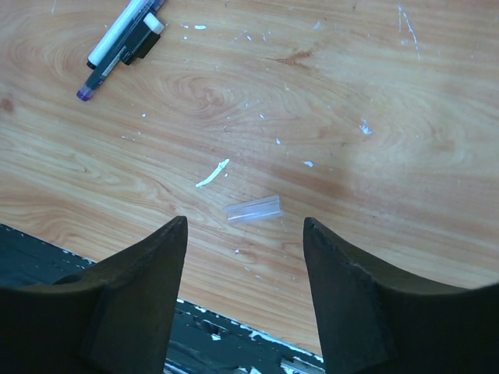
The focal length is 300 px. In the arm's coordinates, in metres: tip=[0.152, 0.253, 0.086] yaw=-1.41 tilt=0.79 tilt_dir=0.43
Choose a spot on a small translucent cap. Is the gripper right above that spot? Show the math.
Small translucent cap: at (266, 208)
Where the gripper would land: (263, 202)
Gap right in the image ≈ 0.002 m
Gap up in the image ≈ -0.004 m
Image right, in the arm's axes = (cos(yaw), sin(yaw)) = (cos(-1.41), sin(-1.41)) = (0.160, -0.987)
Image up, in the arm's axes = (-sin(yaw), cos(yaw)) = (0.987, 0.160)
Move = gap right × image right + gap up × image up = 0.002 × (0.160, -0.987) + (-0.004) × (0.987, 0.160) = (-0.004, -0.003) m
Target = tip + move = (0.152, 0.253) + (-0.004, -0.003) = (0.148, 0.250) m
Distance to move = √((-0.004)² + (-0.003)²) = 0.005 m
Lined up (within 0.02 m)? 0.005 < 0.02, so yes
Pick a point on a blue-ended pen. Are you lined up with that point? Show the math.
Blue-ended pen: at (134, 33)
Where the gripper would land: (263, 202)
Gap right in the image ≈ -0.097 m
Gap up in the image ≈ 0.123 m
Image right, in the arm's axes = (cos(yaw), sin(yaw)) = (cos(-1.41), sin(-1.41)) = (0.160, -0.987)
Image up, in the arm's axes = (-sin(yaw), cos(yaw)) = (0.987, 0.160)
Move = gap right × image right + gap up × image up = -0.097 × (0.160, -0.987) + 0.123 × (0.987, 0.160) = (0.106, 0.115) m
Target = tip + move = (0.152, 0.253) + (0.106, 0.115) = (0.258, 0.368) m
Distance to move = √(0.106² + 0.115²) = 0.156 m
Lined up (within 0.02 m)? 0.156 ≥ 0.02, so no
